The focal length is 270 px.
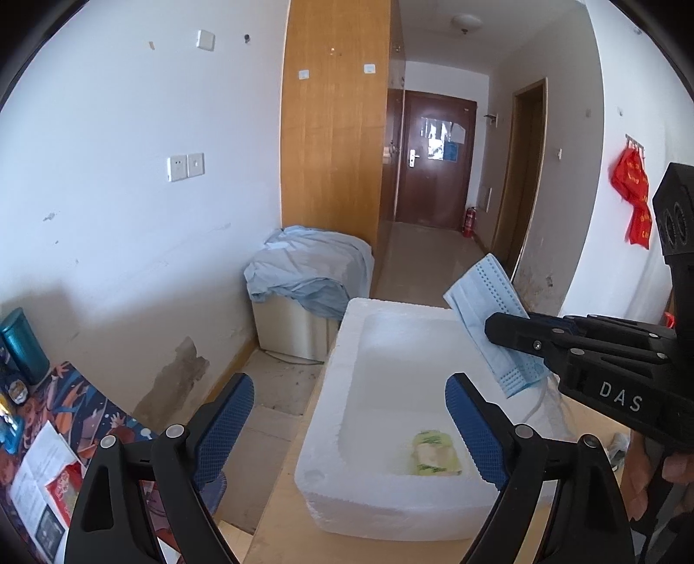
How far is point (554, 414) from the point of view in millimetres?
132

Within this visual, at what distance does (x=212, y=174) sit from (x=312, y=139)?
65.2 cm

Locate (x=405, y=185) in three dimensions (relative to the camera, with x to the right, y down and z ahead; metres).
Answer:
(0.807, -1.665, 3.490)

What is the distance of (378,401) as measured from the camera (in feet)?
0.92

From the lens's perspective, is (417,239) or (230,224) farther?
(417,239)

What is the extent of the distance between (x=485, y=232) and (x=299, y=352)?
2739 mm

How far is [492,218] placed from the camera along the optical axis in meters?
2.69

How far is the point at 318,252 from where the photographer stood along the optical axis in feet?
4.31

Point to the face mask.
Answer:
(488, 304)

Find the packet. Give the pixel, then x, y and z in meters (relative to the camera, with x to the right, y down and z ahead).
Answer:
(434, 453), at (0.083, 0.146, 0.220)

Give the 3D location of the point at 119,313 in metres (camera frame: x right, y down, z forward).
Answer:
(-0.654, 0.034, 0.556)

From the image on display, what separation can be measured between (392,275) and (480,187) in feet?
7.16

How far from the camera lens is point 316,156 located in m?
1.30

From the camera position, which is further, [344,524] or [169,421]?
[169,421]

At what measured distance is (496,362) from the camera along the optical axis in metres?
0.14

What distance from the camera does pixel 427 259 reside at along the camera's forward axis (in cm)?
268.4

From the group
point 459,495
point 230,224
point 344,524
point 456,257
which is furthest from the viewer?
point 456,257

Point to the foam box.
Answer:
(328, 437)

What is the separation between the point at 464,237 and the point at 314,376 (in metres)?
3.15

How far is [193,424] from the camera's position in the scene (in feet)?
0.24
